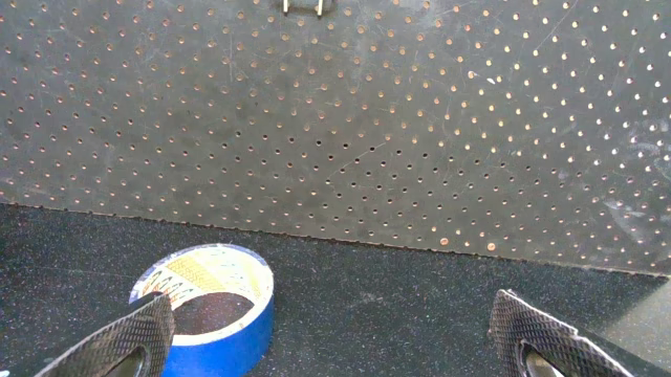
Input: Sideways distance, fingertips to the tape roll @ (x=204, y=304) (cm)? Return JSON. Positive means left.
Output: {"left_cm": 10.7}
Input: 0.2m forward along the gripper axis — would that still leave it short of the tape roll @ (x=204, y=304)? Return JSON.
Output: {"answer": false}
